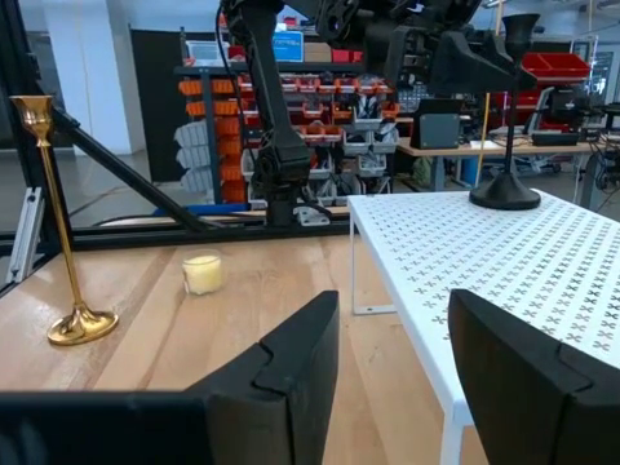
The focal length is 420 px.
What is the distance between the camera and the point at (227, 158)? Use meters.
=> about 2.965 m
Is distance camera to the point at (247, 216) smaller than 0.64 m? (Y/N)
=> N
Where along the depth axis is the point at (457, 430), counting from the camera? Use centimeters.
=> about 15.4 cm
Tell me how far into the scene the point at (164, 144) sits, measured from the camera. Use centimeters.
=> about 384.4 cm
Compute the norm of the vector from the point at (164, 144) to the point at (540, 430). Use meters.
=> about 4.084 m
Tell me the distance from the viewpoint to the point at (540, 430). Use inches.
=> about 2.4 in
